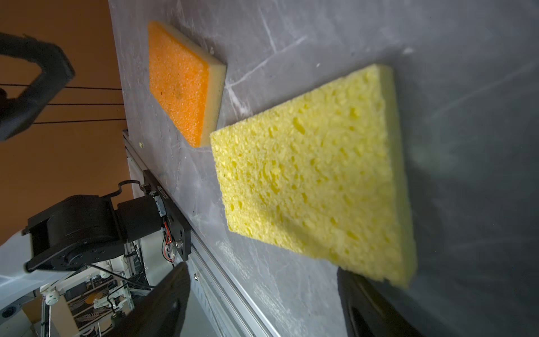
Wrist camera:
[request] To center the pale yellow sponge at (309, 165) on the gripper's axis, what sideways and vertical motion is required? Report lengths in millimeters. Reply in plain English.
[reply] Depth aside, aligning with the pale yellow sponge at (309, 165) needs a move of 23 mm to the right and 46 mm up.
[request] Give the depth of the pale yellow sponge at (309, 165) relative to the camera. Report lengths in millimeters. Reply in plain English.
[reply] The estimated depth of the pale yellow sponge at (309, 165) from the camera is 89 mm.
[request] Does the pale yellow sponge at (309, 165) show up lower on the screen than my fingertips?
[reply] No.
